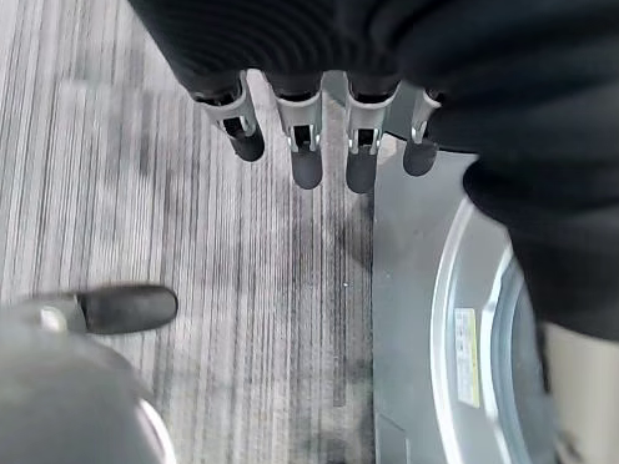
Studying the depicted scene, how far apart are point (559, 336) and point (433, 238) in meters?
0.344

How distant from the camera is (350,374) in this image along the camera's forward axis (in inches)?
21.85

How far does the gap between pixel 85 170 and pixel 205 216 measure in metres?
0.151

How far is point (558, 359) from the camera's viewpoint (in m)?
0.074

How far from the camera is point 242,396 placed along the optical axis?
1.713 feet

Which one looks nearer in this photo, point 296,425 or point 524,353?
point 524,353

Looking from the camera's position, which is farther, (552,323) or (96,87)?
(96,87)

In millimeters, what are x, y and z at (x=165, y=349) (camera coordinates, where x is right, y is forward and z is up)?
(-179, 508, -148)

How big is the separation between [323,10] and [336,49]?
0.011 m

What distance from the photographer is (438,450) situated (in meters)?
0.373

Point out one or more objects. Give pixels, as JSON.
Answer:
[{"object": "open door", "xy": [459, 322]}]

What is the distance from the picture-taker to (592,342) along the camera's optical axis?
6.6 cm

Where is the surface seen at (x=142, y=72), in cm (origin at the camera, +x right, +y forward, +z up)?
(-21.9, 53.9, 21.1)

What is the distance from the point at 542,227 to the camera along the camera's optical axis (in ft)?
0.196

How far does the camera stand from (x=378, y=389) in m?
0.516

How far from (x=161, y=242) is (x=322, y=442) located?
34.4cm

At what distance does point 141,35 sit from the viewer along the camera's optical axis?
0.544 metres

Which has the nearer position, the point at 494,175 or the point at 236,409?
the point at 494,175
